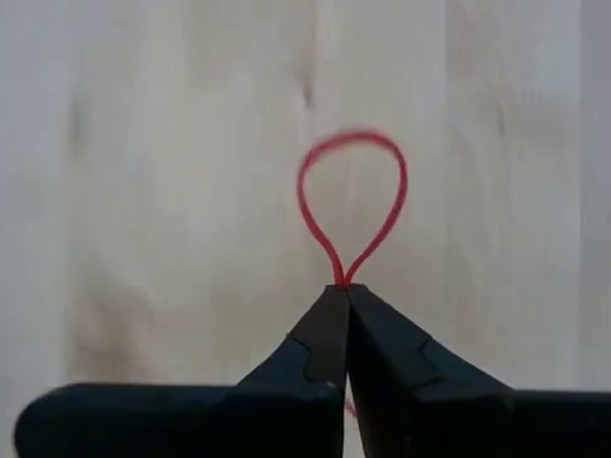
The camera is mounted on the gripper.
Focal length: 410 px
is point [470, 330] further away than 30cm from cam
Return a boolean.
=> false
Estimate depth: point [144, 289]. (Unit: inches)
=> Approximately 5.8in.
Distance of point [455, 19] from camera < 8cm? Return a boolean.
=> false
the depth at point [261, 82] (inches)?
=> 5.8in.
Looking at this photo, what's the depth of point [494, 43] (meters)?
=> 0.145m, roughly.
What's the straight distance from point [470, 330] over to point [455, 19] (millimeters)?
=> They're about 109mm apart.
